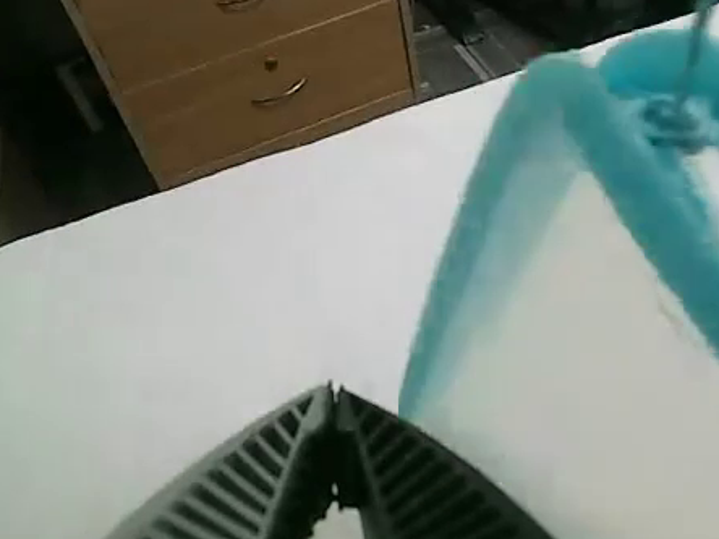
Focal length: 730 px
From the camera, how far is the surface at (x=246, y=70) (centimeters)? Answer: 120.9 cm
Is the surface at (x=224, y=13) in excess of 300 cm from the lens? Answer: nope
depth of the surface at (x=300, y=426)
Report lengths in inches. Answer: 4.6 in
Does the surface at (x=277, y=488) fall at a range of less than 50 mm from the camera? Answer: nope
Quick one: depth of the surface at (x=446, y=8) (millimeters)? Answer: 2014 mm
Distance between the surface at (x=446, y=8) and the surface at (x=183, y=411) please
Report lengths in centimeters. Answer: 185.9 cm
